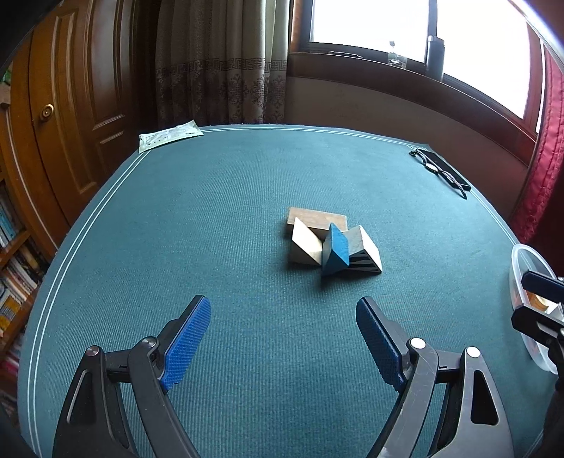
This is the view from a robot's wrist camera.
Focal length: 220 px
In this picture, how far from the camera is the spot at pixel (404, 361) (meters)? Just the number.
0.061
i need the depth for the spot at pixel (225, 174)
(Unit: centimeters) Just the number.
29.1
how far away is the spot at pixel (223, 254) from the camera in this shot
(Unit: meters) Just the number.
0.190
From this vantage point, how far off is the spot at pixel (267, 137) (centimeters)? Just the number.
40.1
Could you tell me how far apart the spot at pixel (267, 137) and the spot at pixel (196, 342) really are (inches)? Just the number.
15.8
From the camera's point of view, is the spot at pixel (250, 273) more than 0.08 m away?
Yes.
